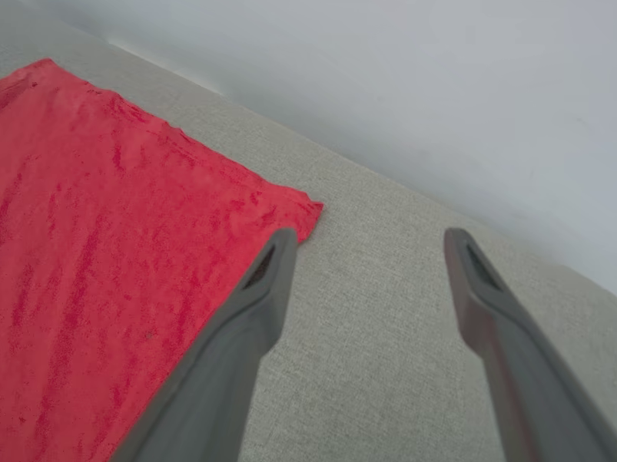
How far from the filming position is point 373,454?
259mm

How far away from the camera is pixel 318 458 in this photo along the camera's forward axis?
0.255 m

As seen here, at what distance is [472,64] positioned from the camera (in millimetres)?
408

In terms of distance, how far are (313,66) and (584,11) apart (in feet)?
1.112

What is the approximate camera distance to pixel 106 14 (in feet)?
2.212

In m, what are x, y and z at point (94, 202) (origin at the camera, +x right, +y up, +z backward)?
(-0.178, 0.025, -0.337)

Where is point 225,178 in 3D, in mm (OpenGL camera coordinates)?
(-77, 51, -367)

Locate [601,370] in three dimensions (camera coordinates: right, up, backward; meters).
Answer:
(0.272, -0.132, -0.310)

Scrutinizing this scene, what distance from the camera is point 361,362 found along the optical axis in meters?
0.288

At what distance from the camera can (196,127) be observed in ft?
1.327

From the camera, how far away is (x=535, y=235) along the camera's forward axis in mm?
547

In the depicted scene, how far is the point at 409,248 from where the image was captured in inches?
13.86

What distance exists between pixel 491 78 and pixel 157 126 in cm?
37.3

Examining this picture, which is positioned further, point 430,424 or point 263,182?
point 263,182

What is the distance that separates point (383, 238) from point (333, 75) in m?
0.287

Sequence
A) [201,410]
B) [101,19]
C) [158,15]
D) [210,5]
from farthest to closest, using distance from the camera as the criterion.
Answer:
1. [101,19]
2. [158,15]
3. [210,5]
4. [201,410]

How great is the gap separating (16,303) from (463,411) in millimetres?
337

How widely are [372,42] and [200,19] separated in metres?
0.280

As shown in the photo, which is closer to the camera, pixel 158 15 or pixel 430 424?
pixel 430 424

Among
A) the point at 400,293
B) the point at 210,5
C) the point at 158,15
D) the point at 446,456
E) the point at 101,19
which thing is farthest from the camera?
the point at 101,19

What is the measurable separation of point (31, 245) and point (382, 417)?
0.967ft

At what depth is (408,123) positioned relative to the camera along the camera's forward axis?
51.8cm

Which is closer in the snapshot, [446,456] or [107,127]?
[446,456]
